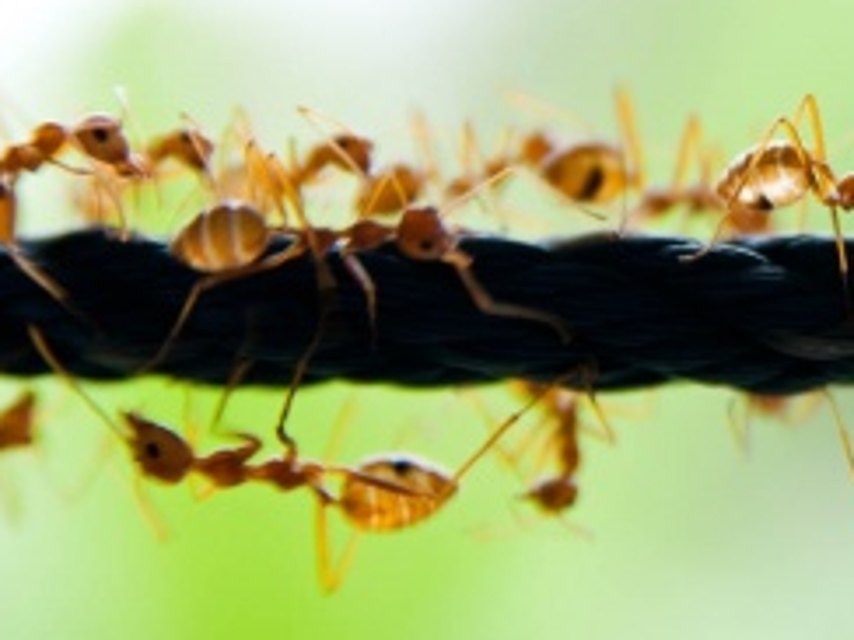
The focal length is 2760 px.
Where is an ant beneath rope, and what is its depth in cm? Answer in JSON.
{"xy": [288, 473], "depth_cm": 7.1}
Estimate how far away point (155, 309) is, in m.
0.06
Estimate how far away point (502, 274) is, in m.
0.06
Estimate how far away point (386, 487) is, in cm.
6.9
